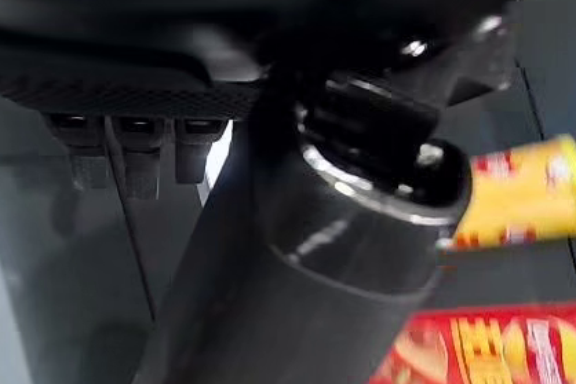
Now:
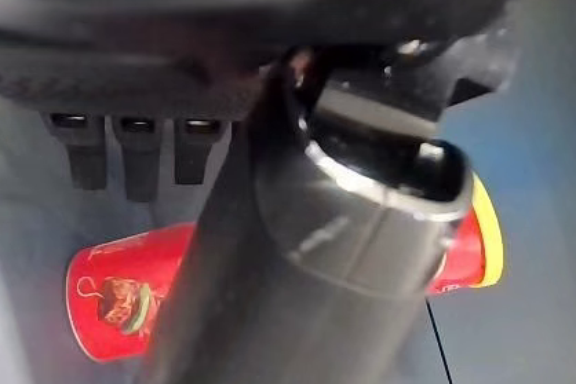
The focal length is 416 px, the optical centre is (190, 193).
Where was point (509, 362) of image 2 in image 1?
out of view
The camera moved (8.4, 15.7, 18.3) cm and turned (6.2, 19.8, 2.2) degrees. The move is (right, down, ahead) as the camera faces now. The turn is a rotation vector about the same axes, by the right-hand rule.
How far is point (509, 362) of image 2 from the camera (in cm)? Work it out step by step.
Match in image 1: out of view, so can't triangulate
Estimated depth ≈ 32.5 cm
